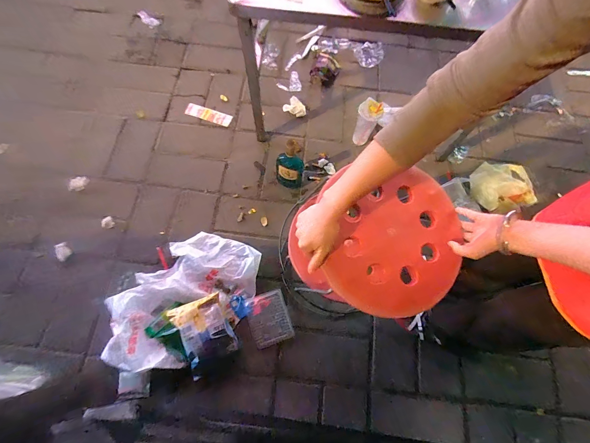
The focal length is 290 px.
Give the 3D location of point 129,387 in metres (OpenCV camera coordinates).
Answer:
(-0.400, 0.401, 0.692)

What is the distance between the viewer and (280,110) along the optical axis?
101.5 cm

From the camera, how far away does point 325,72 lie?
1.078 meters

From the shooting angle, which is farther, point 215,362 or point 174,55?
point 174,55

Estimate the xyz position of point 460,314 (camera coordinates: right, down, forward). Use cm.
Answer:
(42.8, 23.9, 73.9)

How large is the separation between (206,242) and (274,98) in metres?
0.563

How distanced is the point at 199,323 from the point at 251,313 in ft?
0.460

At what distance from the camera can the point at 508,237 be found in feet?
1.376

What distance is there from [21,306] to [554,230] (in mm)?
1124

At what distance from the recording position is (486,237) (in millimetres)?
447

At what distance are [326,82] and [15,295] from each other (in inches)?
45.18

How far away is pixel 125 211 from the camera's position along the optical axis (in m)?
0.898

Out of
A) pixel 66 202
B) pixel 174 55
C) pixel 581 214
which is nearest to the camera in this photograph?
pixel 581 214

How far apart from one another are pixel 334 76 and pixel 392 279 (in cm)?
87.2

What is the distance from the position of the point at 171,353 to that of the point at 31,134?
0.785 metres

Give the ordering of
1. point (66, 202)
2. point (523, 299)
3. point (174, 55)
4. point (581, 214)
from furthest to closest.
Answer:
point (174, 55) > point (66, 202) > point (523, 299) > point (581, 214)

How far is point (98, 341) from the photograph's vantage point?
0.768m

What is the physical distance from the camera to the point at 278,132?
3.302 ft

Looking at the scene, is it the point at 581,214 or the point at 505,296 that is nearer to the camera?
the point at 581,214

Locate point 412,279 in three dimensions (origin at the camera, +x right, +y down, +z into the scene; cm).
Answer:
(20.3, 10.0, 49.6)

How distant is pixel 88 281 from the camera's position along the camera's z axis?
79.4cm

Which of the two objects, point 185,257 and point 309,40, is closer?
point 185,257

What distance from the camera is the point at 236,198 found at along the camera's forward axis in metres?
0.924
